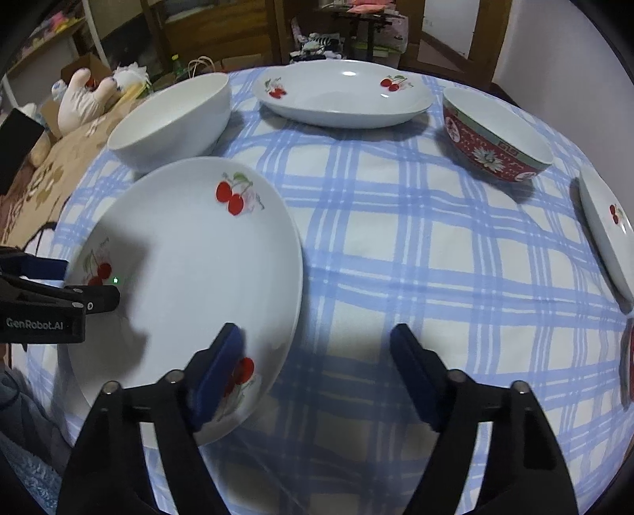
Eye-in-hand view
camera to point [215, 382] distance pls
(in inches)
3.2
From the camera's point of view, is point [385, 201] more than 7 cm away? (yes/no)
yes
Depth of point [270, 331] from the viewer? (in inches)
4.4
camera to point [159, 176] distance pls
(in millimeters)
153
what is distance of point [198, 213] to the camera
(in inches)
6.3
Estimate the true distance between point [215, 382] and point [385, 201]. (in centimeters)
13.4
